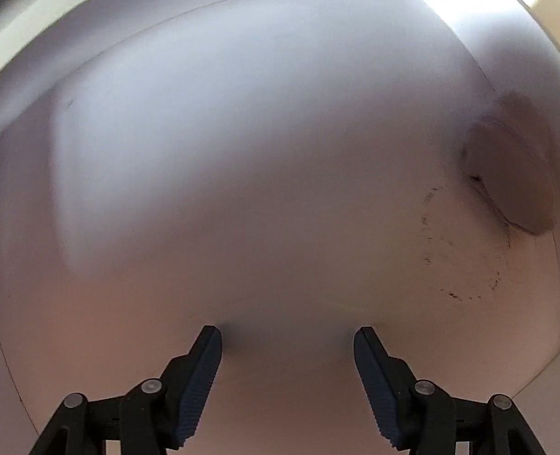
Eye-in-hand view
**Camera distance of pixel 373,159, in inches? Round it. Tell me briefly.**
Estimated at 5 inches.

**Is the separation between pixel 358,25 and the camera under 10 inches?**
Yep.

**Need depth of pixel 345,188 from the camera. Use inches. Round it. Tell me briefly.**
I'd say 5 inches.

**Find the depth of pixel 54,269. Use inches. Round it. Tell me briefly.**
Its depth is about 5 inches.

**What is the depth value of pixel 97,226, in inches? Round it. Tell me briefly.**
That's 5 inches.

